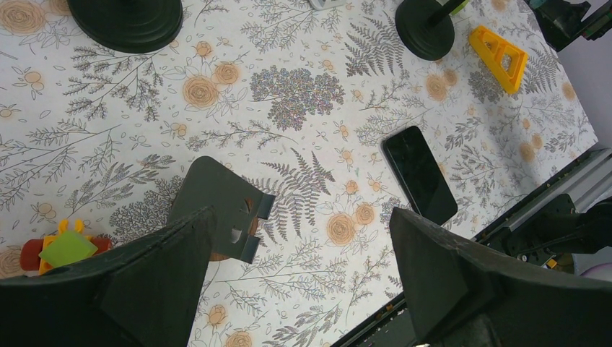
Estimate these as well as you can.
If a tool sweeps the green block near (71,249) rightward in the camera image, does the green block near (71,249) get closer to the black phone?
[A] no
[B] yes
[B] yes
Moving from the black phone to the green block near (71,249), does the horizontal pixel coordinate increase?
[A] no
[B] yes
[A] no
Tearing strips off a print of this image starting at its bottom, which of the black phone or the green block near (71,249) is torn away first?
[A] the black phone
[B] the green block
[B] the green block
Ranking the objects by how close they appear to the image's bottom edge, closest first, does the green block near (71,249) rank above the black phone?
[A] yes
[B] no
[A] yes
